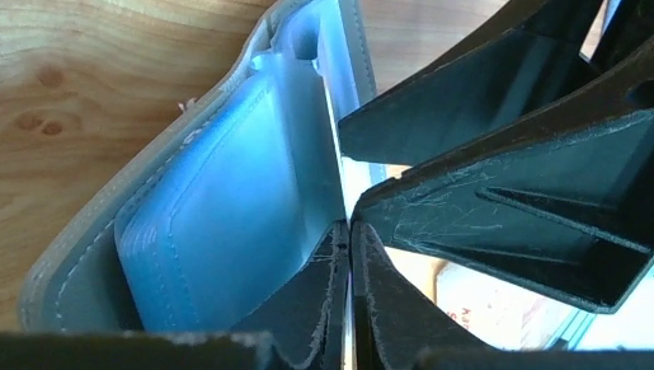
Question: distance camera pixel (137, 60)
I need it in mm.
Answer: approx. 135 mm

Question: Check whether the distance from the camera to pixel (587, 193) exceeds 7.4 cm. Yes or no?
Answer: yes

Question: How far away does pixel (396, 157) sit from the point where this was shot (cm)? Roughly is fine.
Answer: approx. 19 cm

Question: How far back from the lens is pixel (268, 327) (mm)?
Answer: approx. 80 mm

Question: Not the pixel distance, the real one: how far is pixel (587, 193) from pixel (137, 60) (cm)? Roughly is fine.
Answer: approx. 12 cm

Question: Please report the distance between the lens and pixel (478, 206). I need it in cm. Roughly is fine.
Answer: approx. 15 cm

